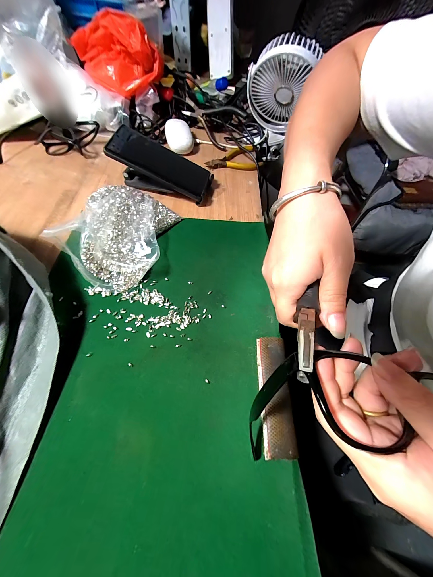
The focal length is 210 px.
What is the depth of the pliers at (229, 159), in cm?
44.0
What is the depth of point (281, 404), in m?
0.233
